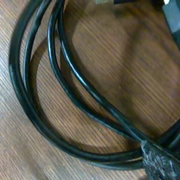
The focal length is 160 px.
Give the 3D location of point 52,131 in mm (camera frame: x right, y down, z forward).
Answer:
(-30, 33, 124)

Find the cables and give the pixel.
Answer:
[18, 75]

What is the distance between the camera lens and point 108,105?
119mm

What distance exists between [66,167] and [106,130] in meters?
0.041

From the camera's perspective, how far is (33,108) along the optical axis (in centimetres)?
12.4

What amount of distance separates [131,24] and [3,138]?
137mm

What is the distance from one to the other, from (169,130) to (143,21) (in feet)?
0.266

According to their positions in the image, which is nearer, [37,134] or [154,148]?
[154,148]

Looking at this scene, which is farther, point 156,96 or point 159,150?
point 156,96

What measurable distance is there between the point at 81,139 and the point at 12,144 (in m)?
0.057

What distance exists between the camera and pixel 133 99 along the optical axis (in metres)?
0.124

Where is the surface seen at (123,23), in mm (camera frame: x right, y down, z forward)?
(25, -51, 130)

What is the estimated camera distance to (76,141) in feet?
0.403

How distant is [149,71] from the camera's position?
0.412 ft

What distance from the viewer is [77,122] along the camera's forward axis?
12.4cm

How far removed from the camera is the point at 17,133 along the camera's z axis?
12.5 cm

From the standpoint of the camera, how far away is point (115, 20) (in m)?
0.130
